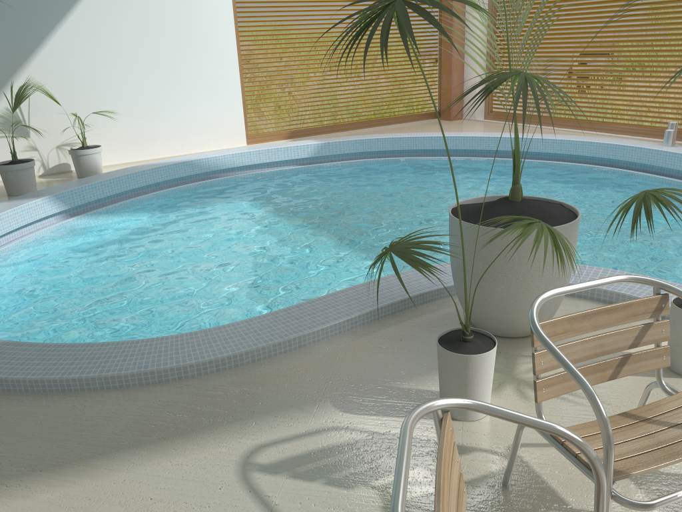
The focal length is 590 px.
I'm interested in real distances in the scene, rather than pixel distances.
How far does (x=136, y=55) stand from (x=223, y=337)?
635 centimetres

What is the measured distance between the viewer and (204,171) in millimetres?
8270

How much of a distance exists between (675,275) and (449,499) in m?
3.92

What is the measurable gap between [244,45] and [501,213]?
754 cm

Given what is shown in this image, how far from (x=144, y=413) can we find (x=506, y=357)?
68.6 inches

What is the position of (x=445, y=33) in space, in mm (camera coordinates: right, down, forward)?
(304, -650, 1723)

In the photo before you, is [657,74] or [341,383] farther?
[657,74]

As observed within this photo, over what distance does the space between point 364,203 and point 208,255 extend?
215 centimetres

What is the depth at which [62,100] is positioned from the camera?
7.80 m

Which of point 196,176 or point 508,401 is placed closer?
point 508,401

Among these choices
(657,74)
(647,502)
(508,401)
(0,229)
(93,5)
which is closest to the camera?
(647,502)

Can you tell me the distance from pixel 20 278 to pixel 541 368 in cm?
465

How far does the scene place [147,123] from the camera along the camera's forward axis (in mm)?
8459

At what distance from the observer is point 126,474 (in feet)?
7.43

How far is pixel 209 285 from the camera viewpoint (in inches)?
185

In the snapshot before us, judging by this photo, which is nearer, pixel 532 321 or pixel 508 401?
pixel 532 321

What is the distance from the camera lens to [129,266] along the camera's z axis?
5199 mm

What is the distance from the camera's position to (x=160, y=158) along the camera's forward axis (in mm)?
8673

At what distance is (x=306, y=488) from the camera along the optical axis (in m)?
2.15

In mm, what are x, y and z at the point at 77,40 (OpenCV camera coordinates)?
(-3438, -2812, 7710)

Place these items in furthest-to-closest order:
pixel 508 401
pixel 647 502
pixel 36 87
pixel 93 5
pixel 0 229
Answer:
pixel 93 5, pixel 36 87, pixel 0 229, pixel 508 401, pixel 647 502

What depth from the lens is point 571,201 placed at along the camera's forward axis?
6.50 m

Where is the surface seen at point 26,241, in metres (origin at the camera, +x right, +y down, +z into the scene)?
(-3.22, -0.15, 6.06)
